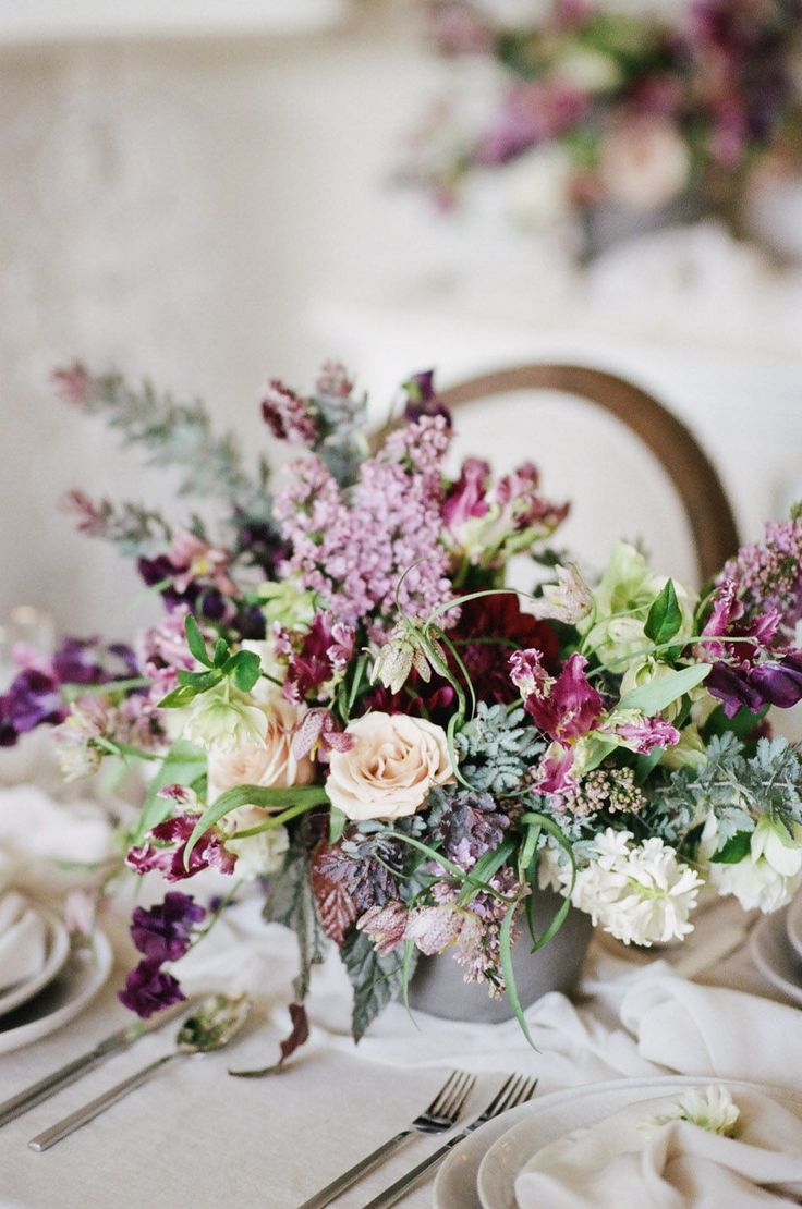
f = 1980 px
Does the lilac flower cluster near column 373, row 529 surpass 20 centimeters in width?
nope
